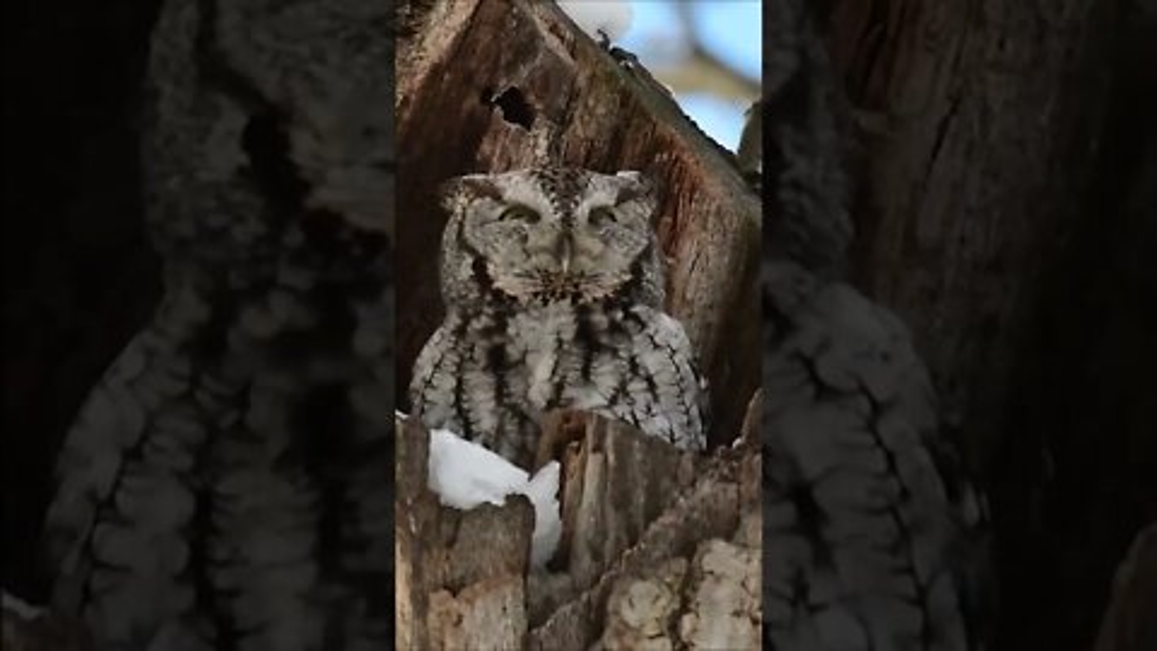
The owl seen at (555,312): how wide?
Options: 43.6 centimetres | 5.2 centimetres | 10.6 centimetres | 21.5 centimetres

10.6 centimetres

